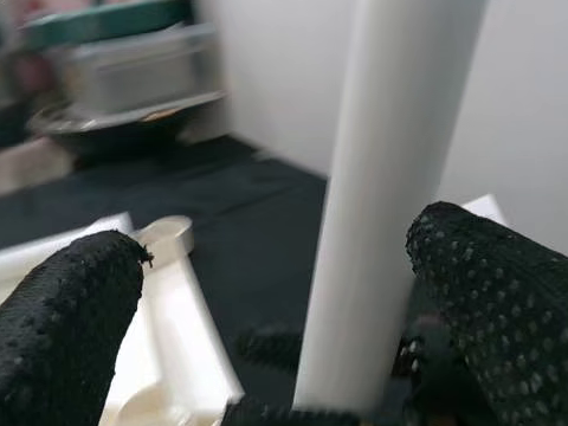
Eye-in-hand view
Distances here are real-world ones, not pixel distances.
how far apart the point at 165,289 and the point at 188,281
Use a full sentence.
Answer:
The distance of the point at 165,289 from the point at 188,281 is about 2.5 cm.
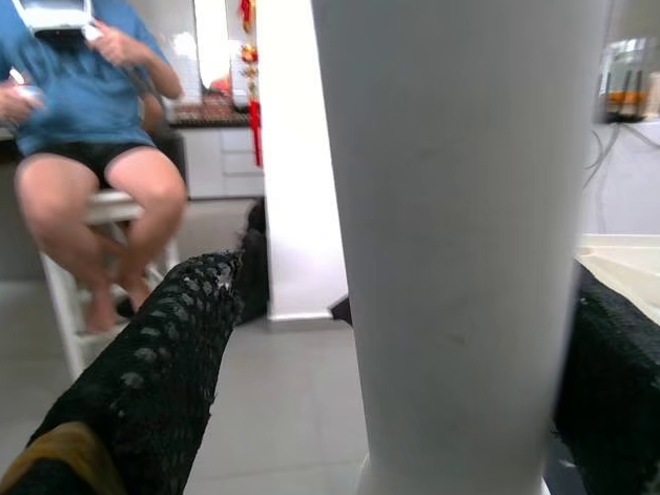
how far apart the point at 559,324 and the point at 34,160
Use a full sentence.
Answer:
The distance of the point at 559,324 from the point at 34,160 is about 112.2 cm.
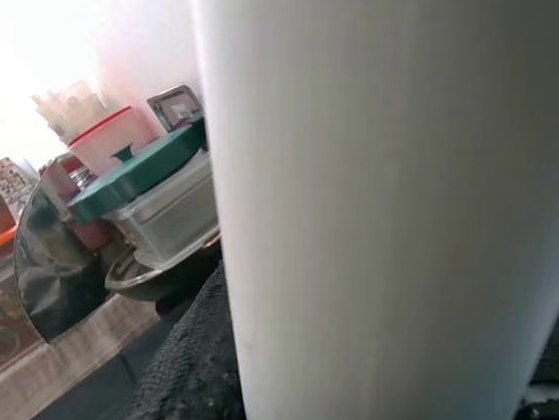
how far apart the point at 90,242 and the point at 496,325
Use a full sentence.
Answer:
The distance of the point at 90,242 from the point at 496,325 is about 109.2 cm.
